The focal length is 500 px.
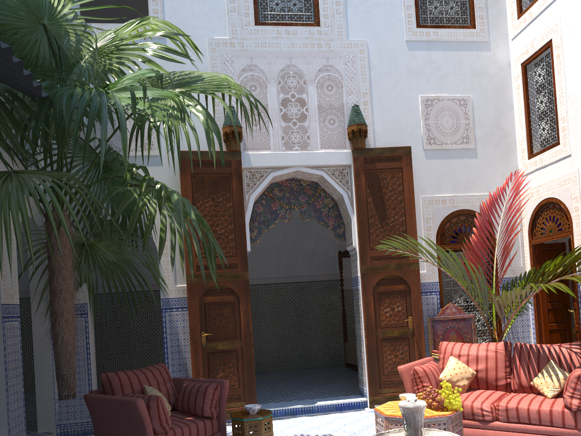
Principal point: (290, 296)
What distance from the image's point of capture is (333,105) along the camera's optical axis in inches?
192

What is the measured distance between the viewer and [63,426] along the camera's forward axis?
4.44 m

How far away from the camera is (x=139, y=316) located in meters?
7.24

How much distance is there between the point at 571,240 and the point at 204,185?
11.2 feet

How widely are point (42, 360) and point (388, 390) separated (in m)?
3.17

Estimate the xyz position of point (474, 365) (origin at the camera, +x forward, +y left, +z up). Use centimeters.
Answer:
(375, -139, -52)

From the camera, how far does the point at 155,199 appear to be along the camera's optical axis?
12.1ft

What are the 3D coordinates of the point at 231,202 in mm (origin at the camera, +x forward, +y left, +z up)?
(4625, 546, 871)

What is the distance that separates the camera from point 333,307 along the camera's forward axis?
7645 mm

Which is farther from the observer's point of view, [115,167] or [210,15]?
[210,15]

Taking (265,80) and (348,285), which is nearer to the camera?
(265,80)

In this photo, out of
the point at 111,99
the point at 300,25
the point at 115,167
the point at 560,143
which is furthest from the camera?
the point at 300,25

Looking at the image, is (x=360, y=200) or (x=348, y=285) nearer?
(x=360, y=200)

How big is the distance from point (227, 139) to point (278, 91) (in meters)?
0.72

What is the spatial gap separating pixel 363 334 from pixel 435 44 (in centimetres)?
303

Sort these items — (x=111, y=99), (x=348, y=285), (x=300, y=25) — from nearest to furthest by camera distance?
(x=111, y=99), (x=300, y=25), (x=348, y=285)

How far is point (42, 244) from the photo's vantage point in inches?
172

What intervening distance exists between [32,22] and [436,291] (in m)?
3.93

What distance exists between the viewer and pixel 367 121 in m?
4.91

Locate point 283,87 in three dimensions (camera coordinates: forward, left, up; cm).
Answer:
(480, 7, 202)

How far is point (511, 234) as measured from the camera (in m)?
3.93

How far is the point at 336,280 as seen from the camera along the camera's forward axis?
766cm

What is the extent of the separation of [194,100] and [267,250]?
4.25 m
